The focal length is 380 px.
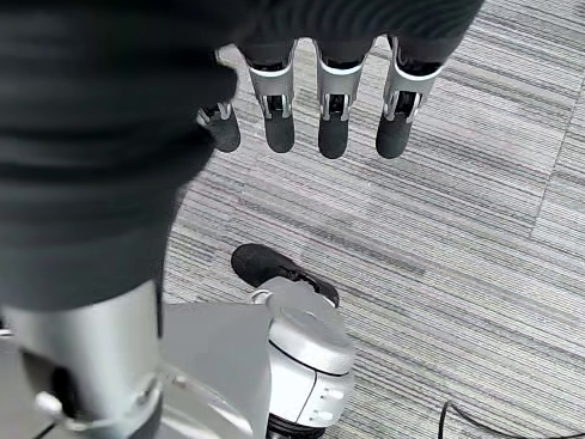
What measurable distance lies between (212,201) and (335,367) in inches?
15.95

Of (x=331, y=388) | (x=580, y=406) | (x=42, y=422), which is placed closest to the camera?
(x=42, y=422)

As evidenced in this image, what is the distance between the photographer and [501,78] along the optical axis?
60.3 cm

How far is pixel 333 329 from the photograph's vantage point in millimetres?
312

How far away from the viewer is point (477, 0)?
0.080 metres

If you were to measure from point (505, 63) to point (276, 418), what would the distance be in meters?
0.626

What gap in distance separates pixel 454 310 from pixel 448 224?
130 millimetres

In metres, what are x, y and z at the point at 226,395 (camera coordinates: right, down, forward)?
(-0.028, 0.074, 0.157)

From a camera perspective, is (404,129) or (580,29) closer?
(404,129)

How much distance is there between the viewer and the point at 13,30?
0.151ft

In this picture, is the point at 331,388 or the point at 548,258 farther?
the point at 548,258

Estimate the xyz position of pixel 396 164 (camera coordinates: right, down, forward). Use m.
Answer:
(0.165, -0.087, 0.595)

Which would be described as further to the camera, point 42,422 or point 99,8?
point 42,422

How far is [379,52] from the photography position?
2.070 feet

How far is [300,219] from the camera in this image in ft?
1.953

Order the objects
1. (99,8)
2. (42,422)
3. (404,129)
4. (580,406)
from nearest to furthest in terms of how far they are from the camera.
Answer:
1. (99,8)
2. (42,422)
3. (404,129)
4. (580,406)

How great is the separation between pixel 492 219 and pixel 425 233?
10.3 cm

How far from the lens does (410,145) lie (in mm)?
598

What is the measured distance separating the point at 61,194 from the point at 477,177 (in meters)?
0.616

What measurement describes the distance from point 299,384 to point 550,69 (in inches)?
24.92

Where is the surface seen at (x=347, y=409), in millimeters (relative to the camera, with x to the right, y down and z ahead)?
(82, 285, 548)

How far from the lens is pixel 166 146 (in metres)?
0.064

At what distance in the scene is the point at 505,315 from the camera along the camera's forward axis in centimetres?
53.9
